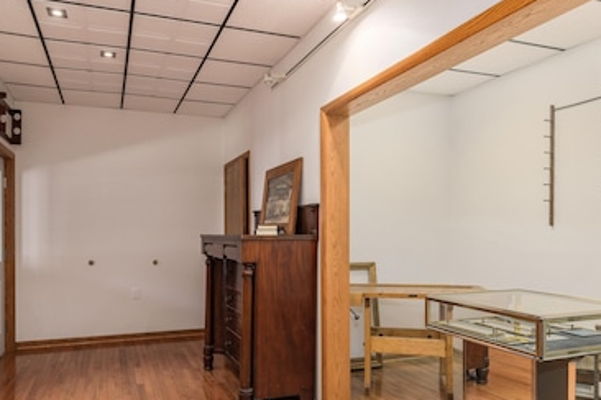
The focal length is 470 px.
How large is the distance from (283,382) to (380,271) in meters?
1.72

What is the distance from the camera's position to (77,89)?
14.8 ft

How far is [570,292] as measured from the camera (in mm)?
3613

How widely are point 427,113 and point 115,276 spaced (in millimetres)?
3716

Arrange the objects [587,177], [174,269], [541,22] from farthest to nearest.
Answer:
[174,269], [587,177], [541,22]

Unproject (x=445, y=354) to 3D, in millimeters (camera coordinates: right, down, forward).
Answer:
(1073, 1165, 3458)

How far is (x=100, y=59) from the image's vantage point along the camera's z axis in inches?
151

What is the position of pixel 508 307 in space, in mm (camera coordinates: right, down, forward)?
(1030, 547, 2371)

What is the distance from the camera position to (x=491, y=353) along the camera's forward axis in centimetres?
256

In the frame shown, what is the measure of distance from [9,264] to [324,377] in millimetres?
3483

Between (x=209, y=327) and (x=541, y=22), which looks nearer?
(x=541, y=22)

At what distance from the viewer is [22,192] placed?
15.4ft

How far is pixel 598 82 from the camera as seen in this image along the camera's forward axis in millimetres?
3589

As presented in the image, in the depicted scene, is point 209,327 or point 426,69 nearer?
point 426,69

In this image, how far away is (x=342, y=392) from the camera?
2.98m

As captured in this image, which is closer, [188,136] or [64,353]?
[64,353]

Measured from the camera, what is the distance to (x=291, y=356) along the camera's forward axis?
3.08 m

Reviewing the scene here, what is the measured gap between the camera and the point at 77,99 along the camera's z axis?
4.82 m

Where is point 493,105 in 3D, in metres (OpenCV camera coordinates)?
(1.71, -0.82, 4.45)

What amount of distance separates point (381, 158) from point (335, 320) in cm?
202

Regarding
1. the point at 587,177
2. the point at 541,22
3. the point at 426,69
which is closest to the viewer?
the point at 541,22

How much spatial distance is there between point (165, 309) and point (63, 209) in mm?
1561

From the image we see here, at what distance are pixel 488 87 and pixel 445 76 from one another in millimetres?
486
